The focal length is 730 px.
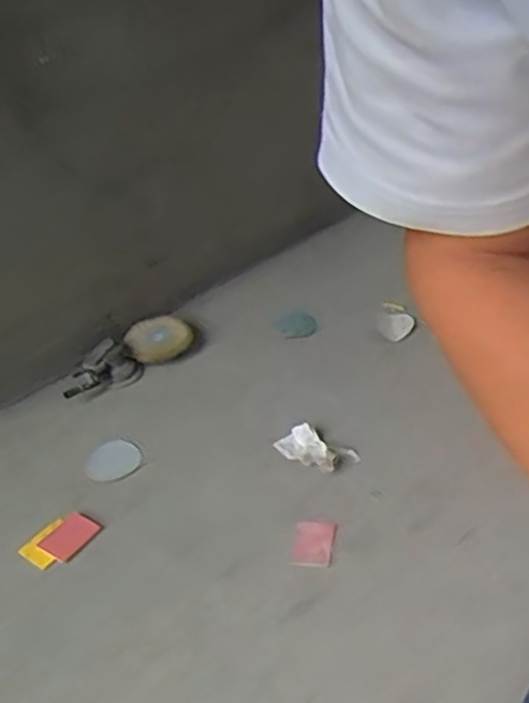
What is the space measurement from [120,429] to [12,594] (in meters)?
0.416

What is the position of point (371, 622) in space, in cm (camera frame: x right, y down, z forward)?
(17.7, 44.7, 118.1)

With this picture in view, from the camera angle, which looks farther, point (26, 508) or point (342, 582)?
point (26, 508)

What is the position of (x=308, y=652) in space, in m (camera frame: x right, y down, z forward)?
(0.070, 0.480, 1.144)

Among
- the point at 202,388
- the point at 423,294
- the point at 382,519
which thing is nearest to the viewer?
the point at 423,294

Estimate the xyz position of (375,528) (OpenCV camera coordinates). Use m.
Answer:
(0.205, 0.329, 1.333)

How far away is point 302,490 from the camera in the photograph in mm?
1432

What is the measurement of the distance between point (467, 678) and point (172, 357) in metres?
1.007

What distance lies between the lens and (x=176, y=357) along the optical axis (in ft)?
5.861

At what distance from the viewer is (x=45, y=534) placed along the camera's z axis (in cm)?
134.9

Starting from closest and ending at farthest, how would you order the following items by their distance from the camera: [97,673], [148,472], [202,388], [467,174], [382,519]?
[467,174], [97,673], [382,519], [148,472], [202,388]

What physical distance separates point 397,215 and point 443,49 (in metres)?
0.098

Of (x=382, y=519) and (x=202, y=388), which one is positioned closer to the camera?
(x=382, y=519)

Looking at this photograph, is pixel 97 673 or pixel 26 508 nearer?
pixel 97 673

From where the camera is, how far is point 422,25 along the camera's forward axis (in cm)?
24.7

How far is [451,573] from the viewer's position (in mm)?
1230

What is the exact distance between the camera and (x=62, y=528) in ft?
4.473

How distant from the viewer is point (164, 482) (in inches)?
57.75

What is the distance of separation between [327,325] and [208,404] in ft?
1.391

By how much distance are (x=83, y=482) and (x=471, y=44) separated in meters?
1.316

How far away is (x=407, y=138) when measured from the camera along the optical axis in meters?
0.297

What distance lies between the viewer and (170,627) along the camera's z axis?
3.938 feet

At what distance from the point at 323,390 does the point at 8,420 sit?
2.265ft
